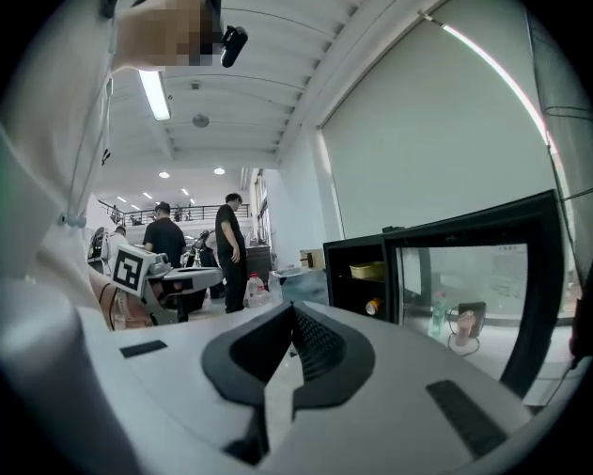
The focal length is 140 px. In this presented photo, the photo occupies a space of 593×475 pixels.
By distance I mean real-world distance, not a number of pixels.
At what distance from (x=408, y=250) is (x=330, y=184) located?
138.3 cm

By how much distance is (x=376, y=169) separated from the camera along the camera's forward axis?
100.7cm

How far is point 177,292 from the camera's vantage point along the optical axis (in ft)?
0.60

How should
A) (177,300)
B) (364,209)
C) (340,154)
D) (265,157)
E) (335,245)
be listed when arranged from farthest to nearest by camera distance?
(265,157) > (340,154) > (364,209) > (335,245) > (177,300)

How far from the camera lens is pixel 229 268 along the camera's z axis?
1.53 m

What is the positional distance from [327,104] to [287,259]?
2.37m

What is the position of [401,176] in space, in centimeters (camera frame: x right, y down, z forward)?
(75.0, -43.0, 82.5)

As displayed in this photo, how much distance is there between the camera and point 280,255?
2876mm

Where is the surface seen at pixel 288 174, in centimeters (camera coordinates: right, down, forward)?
(-11.8, -99.7, 212.1)

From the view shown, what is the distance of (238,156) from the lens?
215.9cm

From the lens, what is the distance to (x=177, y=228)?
131.5 cm

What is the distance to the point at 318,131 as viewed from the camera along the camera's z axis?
1.58 meters

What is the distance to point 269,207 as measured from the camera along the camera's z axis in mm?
3344

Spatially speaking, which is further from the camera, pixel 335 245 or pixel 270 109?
pixel 270 109

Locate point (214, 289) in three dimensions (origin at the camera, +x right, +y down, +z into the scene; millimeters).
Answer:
(-1487, 951, 2298)

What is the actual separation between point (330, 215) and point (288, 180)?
1073 millimetres

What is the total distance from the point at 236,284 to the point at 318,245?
1.05 meters

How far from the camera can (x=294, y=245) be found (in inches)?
85.11

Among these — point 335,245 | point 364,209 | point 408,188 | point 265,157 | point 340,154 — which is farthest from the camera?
point 265,157

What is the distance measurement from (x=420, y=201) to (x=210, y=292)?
3.10m

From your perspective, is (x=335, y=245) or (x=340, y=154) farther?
(x=340, y=154)

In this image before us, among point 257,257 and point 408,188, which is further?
point 257,257

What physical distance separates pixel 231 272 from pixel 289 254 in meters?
1.07
